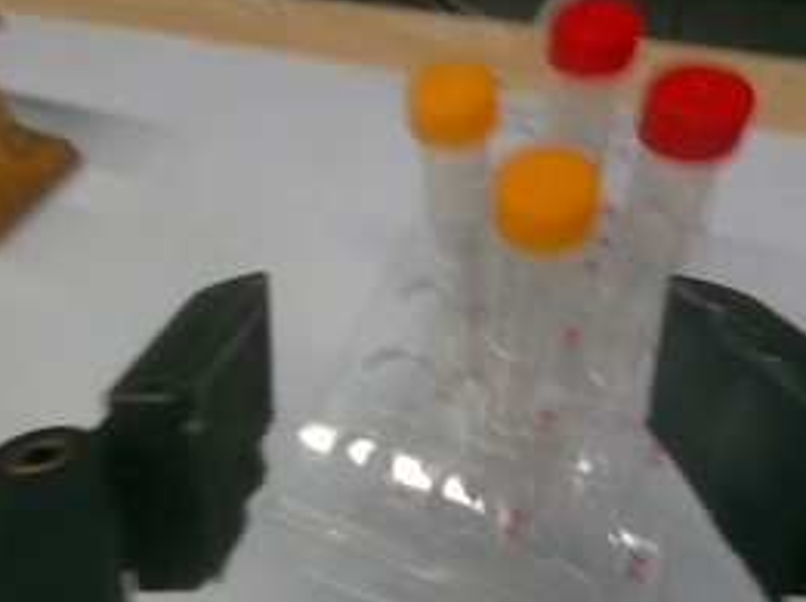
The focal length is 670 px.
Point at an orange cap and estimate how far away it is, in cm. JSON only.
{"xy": [545, 180], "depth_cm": 12.5}
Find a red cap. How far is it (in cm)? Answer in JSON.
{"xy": [699, 94], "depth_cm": 12.8}
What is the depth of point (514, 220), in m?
0.126
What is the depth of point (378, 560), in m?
0.137
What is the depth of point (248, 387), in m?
0.084
